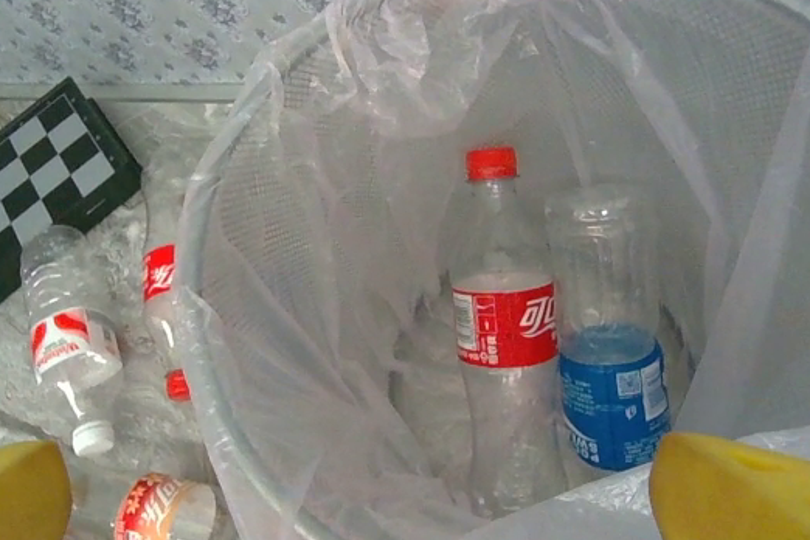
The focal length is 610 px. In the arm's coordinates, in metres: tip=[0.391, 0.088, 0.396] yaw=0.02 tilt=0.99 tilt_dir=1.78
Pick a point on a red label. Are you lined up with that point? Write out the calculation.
Red label: at (505, 329)
Going straight down, the gripper lands at: (460, 524)
Error right in the picture ≈ 0.018 m
Error up in the picture ≈ 0.115 m
Picture right, in the arm's axes = (cos(yaw), sin(yaw)) = (cos(0.02), sin(0.02)) = (1.000, 0.020)
Picture up, in the arm's axes = (-sin(yaw), cos(yaw)) = (-0.020, 1.000)
Move = error right × picture right + error up × picture up = 0.018 × (1.000, 0.020) + 0.115 × (-0.020, 1.000) = (0.016, 0.115) m
Target = tip + move = (0.391, 0.088) + (0.016, 0.115) = (0.407, 0.203) m
Length of the move = √(0.016² + 0.115²) = 0.116 m
Lined up (within 0.02 m)? 0.116 ≥ 0.02, so no
